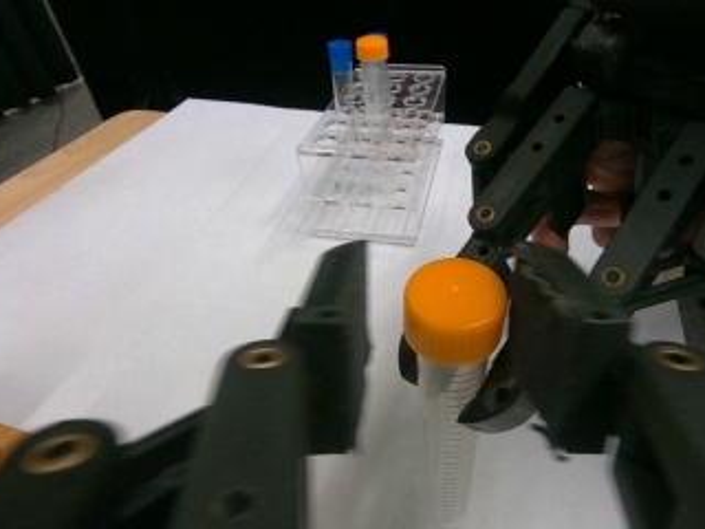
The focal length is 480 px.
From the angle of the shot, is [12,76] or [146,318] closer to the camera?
[146,318]

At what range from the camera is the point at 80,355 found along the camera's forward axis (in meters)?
0.296

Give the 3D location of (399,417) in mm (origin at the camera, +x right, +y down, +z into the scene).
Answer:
(25, 78, 244)

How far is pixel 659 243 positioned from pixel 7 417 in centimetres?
31.2

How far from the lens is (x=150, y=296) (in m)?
0.330

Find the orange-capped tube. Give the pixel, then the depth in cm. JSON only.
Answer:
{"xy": [454, 364], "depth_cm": 9.9}

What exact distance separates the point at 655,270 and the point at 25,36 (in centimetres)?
262.7

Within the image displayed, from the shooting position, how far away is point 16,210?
0.462 meters

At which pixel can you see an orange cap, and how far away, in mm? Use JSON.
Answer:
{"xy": [371, 49], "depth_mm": 318}

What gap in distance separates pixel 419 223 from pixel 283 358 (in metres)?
0.296

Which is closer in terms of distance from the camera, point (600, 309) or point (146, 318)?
point (600, 309)

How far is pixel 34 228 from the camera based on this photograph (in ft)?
1.317

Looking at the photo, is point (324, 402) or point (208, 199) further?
point (208, 199)

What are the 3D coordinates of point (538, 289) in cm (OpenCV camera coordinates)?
(3.1, 0.4, 7.8)

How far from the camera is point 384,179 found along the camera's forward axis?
0.343m

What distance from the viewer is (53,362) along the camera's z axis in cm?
29.4

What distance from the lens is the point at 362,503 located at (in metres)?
0.214

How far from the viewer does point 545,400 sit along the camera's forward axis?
0.248ft

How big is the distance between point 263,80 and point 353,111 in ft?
2.915
